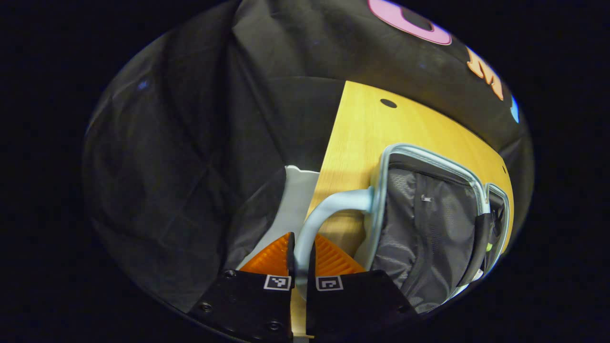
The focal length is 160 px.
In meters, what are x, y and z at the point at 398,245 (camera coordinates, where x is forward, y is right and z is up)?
(0.141, 0.115, -0.099)

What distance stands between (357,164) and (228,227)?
0.652m

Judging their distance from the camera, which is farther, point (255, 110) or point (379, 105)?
point (255, 110)

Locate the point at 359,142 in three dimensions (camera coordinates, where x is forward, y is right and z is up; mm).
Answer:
(281, 108, 71)

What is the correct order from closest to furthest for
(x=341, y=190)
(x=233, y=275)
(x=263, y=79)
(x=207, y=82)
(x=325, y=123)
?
1. (x=233, y=275)
2. (x=341, y=190)
3. (x=207, y=82)
4. (x=263, y=79)
5. (x=325, y=123)

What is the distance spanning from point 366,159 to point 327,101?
0.421 meters

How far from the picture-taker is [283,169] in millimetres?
889

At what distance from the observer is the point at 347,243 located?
16.4 cm

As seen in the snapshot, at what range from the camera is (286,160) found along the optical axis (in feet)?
3.012

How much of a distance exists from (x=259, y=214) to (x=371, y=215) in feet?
2.241

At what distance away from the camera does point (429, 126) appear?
330mm

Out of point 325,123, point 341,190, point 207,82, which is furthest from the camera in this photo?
point 325,123

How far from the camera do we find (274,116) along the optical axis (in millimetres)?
628

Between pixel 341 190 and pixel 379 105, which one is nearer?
pixel 341 190

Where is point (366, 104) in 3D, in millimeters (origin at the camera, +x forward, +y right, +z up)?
(366, 176, 224)

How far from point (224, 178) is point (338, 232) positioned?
52.7cm

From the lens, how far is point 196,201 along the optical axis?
15.91 inches

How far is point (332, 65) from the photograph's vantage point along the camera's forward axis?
0.403 metres

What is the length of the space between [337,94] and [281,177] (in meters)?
0.587

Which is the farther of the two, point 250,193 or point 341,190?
point 250,193

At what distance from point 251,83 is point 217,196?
0.507 metres

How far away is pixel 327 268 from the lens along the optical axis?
0.266 ft

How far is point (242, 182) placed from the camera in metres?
0.672
